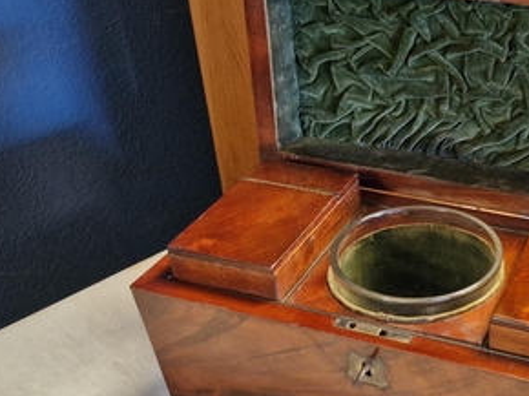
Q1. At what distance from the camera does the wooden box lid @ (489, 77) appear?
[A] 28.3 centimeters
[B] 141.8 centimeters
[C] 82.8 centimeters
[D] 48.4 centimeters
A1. [C] 82.8 centimeters

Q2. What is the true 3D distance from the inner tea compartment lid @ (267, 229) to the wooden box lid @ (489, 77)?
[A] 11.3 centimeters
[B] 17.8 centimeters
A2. [B] 17.8 centimeters

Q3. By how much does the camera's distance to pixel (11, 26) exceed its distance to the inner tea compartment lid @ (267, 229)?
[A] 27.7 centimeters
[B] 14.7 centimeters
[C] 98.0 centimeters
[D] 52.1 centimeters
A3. [B] 14.7 centimeters

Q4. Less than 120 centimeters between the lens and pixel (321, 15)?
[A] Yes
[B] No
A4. [A] Yes

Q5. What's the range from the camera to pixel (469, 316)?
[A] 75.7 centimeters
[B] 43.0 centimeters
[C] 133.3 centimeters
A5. [A] 75.7 centimeters

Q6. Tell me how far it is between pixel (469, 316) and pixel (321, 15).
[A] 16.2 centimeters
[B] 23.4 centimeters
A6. [B] 23.4 centimeters

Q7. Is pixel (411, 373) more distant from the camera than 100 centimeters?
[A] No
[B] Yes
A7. [A] No

